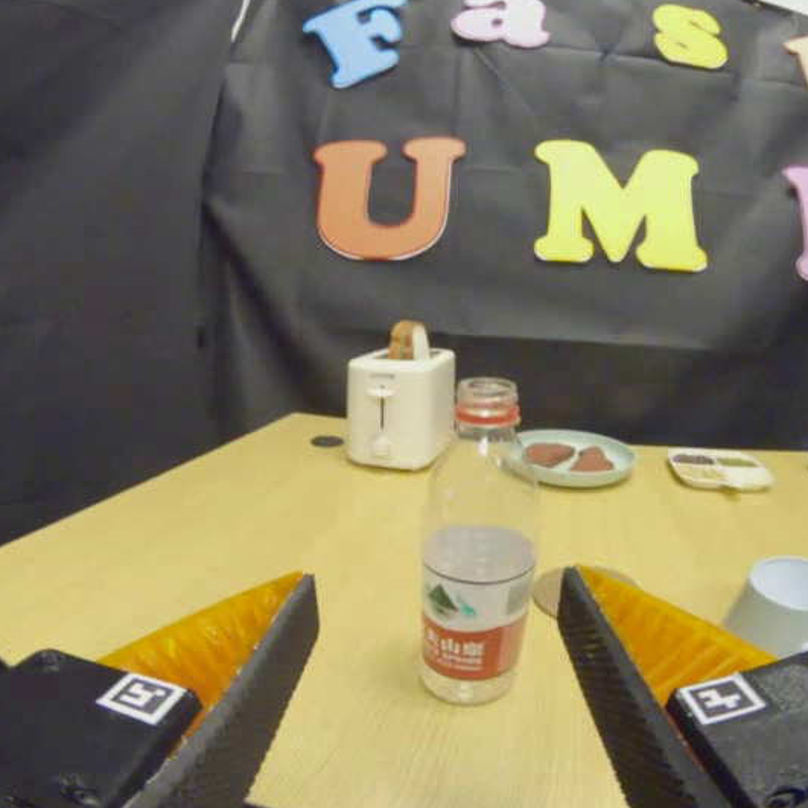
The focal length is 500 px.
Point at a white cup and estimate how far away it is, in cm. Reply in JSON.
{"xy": [793, 582], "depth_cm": 23.5}
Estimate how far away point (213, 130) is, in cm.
89.6
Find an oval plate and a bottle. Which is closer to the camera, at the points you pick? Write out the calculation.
Oval plate: pixel (556, 475), depth ≈ 58.0 cm
Bottle: pixel (481, 498), depth ≈ 20.9 cm
Depths: 20.9 < 58.0
Answer: bottle
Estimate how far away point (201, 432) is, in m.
0.968
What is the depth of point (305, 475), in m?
0.597
